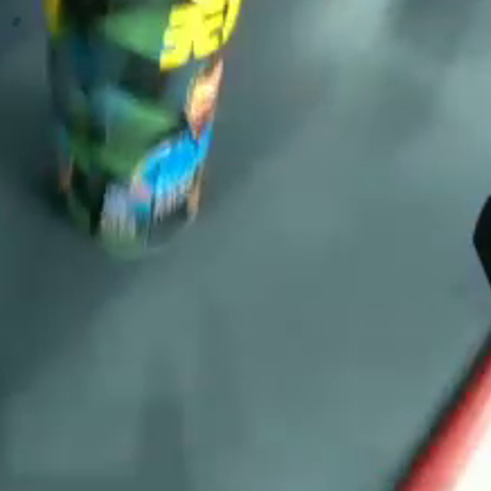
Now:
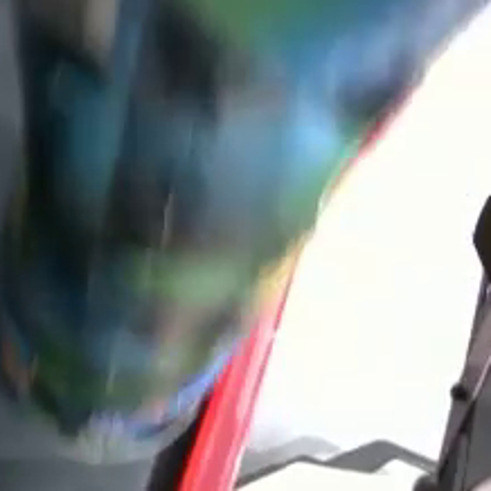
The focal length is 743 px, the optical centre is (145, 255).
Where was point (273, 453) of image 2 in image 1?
out of view
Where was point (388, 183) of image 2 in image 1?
out of view
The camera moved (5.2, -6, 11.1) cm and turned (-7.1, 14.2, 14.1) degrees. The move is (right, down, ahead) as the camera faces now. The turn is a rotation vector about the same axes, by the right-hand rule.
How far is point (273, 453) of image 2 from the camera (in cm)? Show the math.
Match in image 1: out of view, so can't triangulate
Depth ≈ 111.6 cm
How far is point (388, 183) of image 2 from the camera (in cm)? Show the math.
Match in image 1: out of view, so can't triangulate
Depth ≈ 135.3 cm
